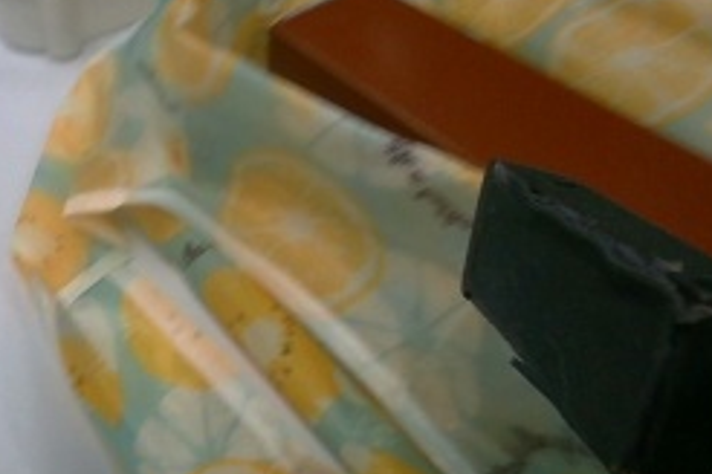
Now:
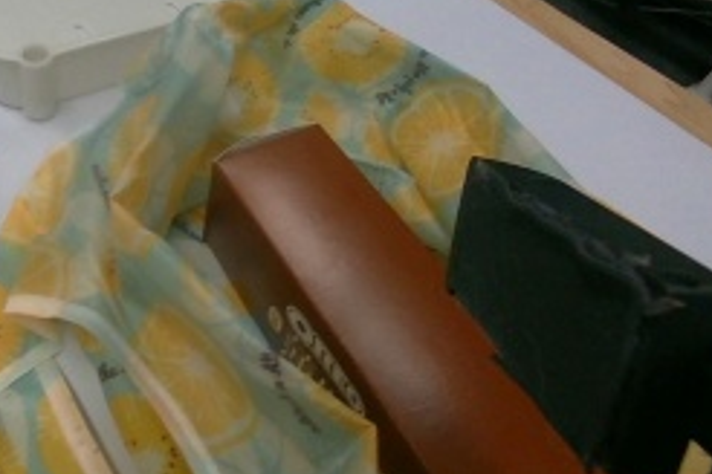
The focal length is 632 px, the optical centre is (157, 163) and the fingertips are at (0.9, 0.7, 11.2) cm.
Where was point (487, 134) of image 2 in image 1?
out of view
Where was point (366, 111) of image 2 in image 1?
out of view
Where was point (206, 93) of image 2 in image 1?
out of view
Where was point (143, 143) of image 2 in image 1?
out of view
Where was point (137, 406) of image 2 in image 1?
[236, 278]
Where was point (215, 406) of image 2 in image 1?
[327, 263]
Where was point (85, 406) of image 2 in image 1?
[172, 297]
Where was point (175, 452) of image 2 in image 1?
[291, 319]
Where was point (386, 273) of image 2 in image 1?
[491, 90]
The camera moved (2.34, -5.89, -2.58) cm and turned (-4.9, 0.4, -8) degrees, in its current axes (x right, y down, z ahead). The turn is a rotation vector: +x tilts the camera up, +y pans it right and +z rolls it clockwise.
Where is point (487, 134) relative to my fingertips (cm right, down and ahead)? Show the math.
In image 1: out of view, so can't triangulate
Estimated depth ≈ 24.4 cm
Right of the camera = (x - centre x) * depth / focal length = (487 - 157) * 24.4 / 632 = 12.7 cm
Down from the camera = (y - centre y) * depth / focal length = (134 - 163) * 24.4 / 632 = -1.1 cm
From the fingertips = (right, down, depth) - fingertips = (12.7, -1.1, 24.4) - (0.9, 0.7, 11.2) = (11.8, -1.8, 13.2) cm
Is that point where the fingertips would close? no
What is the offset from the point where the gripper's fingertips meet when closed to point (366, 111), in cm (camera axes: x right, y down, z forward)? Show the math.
In image 1: out of view, so can't triangulate
Estimated depth ≈ 29.3 cm
Right of the camera = (x - centre x) * depth / focal length = (366 - 157) * 29.3 / 632 = 9.7 cm
Down from the camera = (y - centre y) * depth / focal length = (111 - 163) * 29.3 / 632 = -2.4 cm
From the fingertips = (right, down, depth) - fingertips = (9.7, -2.4, 29.3) - (0.9, 0.7, 11.2) = (8.8, -3.1, 18.1) cm
Is that point where the fingertips would close? no
